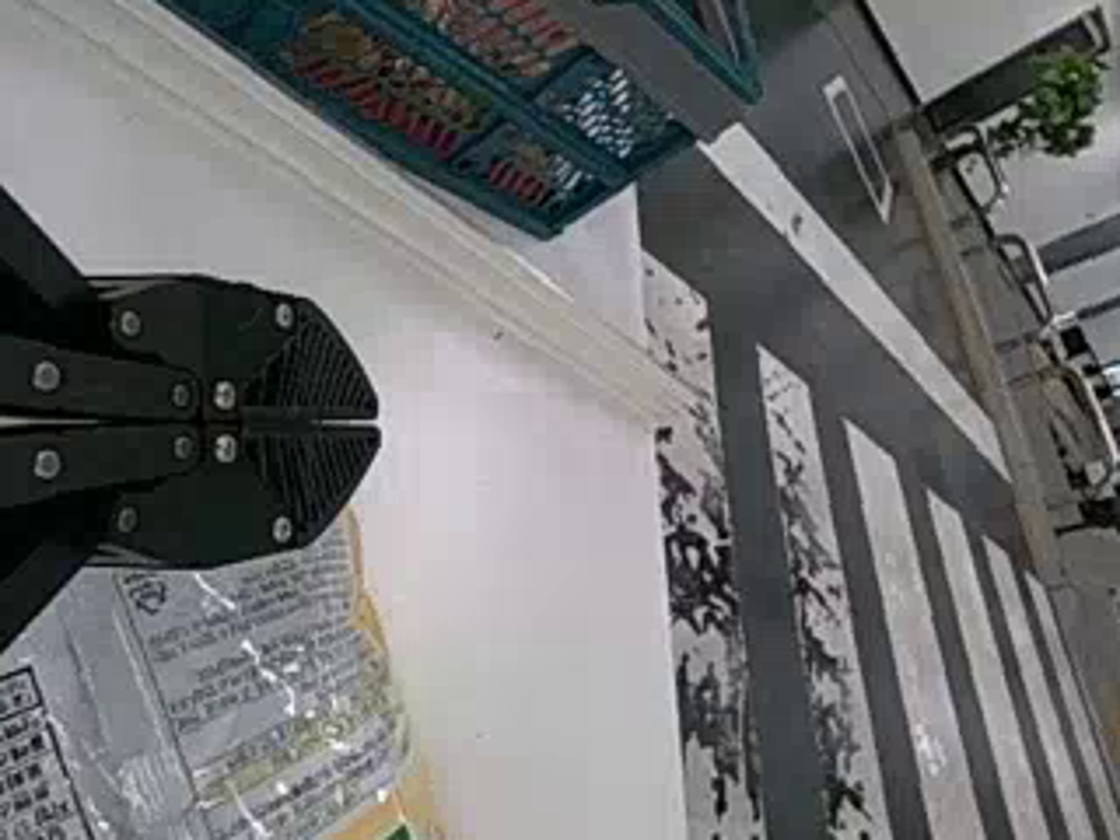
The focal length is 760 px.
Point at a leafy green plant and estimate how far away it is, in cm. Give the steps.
Pixel: (1051, 124)
Opposite edges: (1048, 54), (1048, 152)
Size in pixels = 152 - 54 = 98 px
Real size ≈ 103.3 cm
Distance = focal length × real size / size in pixels = 760 × 103.3 / 98 = 801.1 cm
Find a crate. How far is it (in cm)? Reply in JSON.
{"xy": [463, 82], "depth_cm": 35.7}
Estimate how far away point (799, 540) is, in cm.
246.1
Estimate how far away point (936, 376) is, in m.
5.064
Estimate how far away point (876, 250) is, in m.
4.969
